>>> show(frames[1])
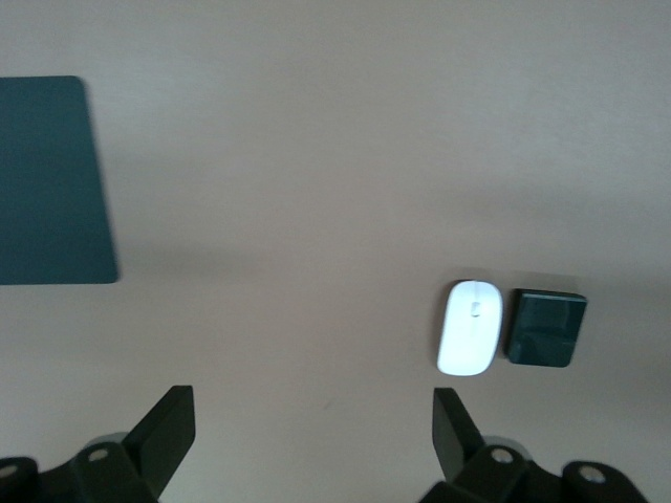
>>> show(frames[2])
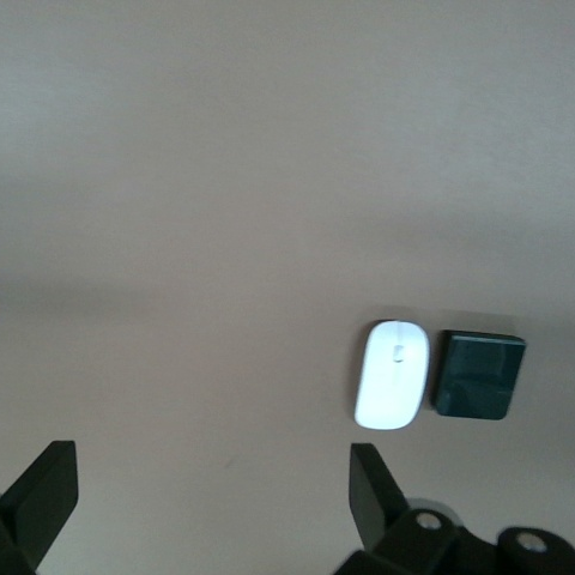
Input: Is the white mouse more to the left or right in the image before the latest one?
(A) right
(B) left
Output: (A)
